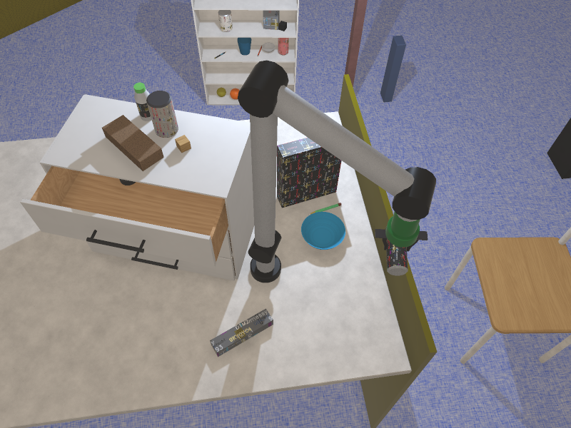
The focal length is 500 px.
1. distance camera the cube @ (183,143)
(Unit: cm)
135 cm.
2. how far away is the cube @ (183,143) from the box @ (305,172)
(Unit: cm)
50 cm.
3. Calculate the distance from pixel (107,150) to pixel (304,399). (Unit: cm)
147 cm.
4. How far off is the box @ (305,172) from whoever took this picture, in cm?
171 cm.
5. Which is the more faraway one, pixel (304,399) or pixel (211,397)?
Pixel (304,399).
6. Estimate depth: pixel (107,150). (Unit: cm)
138 cm.
